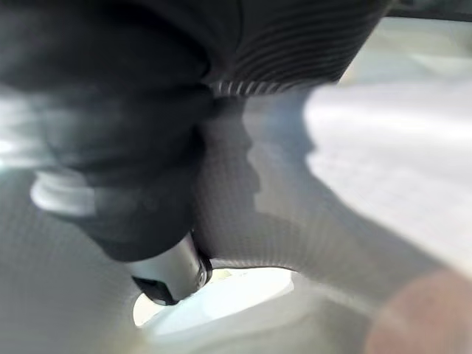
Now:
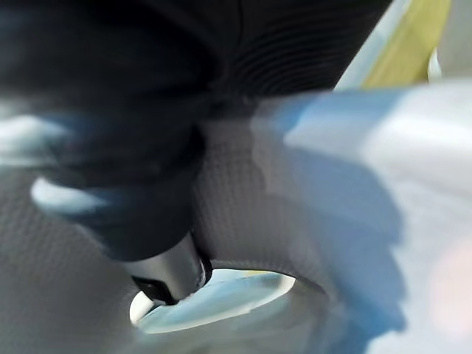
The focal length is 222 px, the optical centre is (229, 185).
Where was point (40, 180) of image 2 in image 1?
moved
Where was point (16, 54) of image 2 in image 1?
on the gripper
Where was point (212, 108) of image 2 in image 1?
on the gripper
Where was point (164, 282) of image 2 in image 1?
on the gripper
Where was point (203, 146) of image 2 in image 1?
on the gripper
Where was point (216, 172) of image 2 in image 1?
moved
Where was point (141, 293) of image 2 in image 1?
on the gripper
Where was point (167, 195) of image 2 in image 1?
on the gripper
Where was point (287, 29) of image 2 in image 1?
on the gripper
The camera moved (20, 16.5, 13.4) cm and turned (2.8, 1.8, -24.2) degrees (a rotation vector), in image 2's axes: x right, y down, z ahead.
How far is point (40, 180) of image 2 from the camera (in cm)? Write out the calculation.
In image 1: it moved, so can't triangulate
Depth by eye ≈ 5.1 cm
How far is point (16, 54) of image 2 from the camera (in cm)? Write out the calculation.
In image 1: it moves with the camera, so can't triangulate
Depth by eye ≈ 3.5 cm
